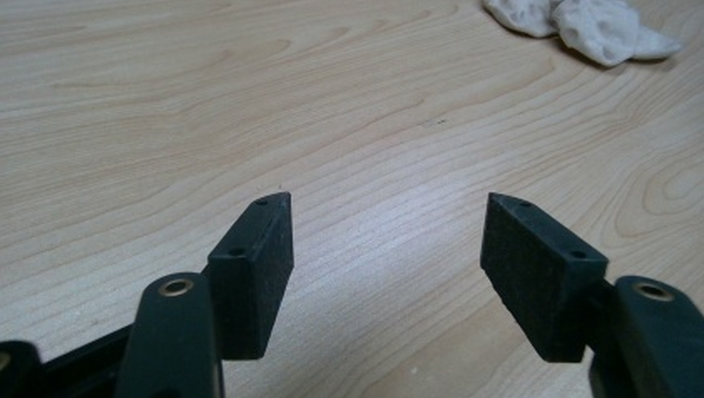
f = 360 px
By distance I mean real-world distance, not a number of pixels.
(1) Give an estimate of the distance between pixel (139, 74) and pixel (136, 141). No need to be exact.
Solution: ~2 inches
(2) Going by depth from the camera, is pixel (136, 141) the nearer one relative to pixel (290, 40)? Write 1 for yes and 0 for no.
Solution: 1
(3) Quick one: pixel (139, 74) nearer the lens than pixel (326, 229)? Write 1 for yes and 0 for no.
Solution: 0
(4) Is it pixel (280, 29) or pixel (621, 186) that's closer to the camera?
Solution: Should be pixel (621, 186).
(5) From this vantage point, how far off is pixel (330, 59)? No need to be exact.
Solution: Somewhere near 10 inches.
(6) Q: distance between pixel (326, 229) and pixel (290, 40)? No need to be exact.
Solution: They're about 6 inches apart.
(7) Tell me how far it is between pixel (280, 29) and pixel (330, 59). No need to be exact.
Solution: Straight line: 2 inches.
